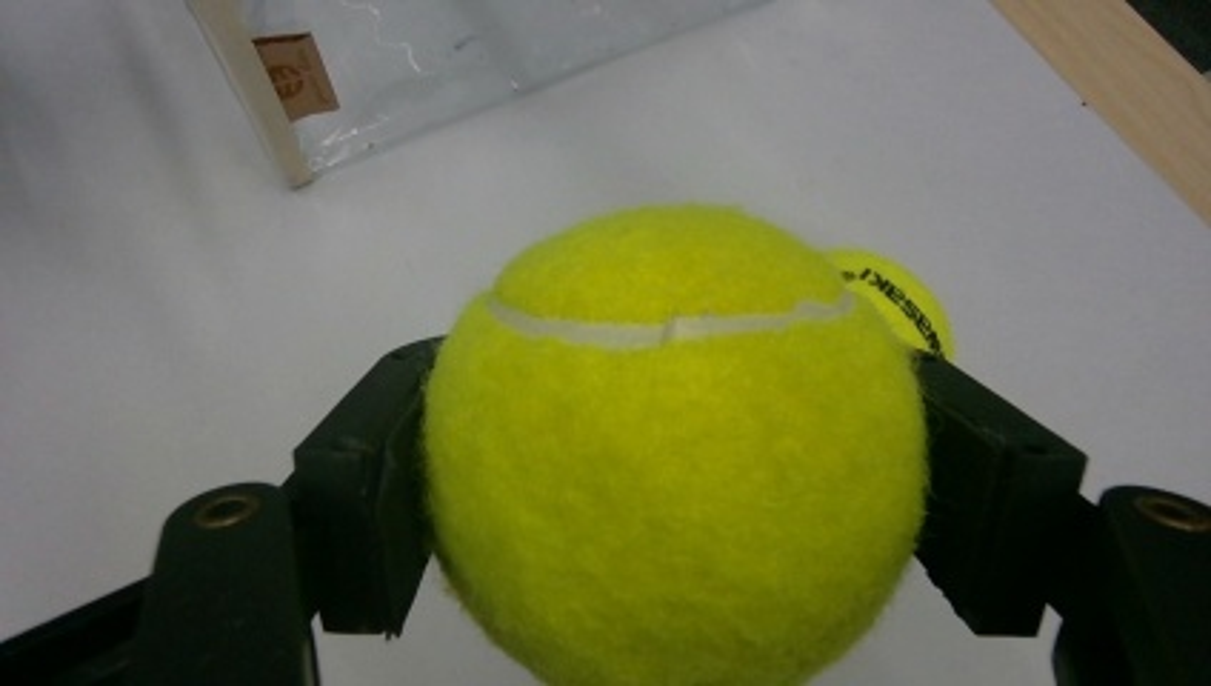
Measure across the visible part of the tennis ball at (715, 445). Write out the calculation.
Real span ≈ 6.0 cm
Edge pixels: (426, 445), (923, 445)
Span in pixels = 923 - 426 = 497 px
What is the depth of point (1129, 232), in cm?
25.5
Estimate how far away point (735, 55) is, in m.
0.274
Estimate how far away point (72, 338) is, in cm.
21.4
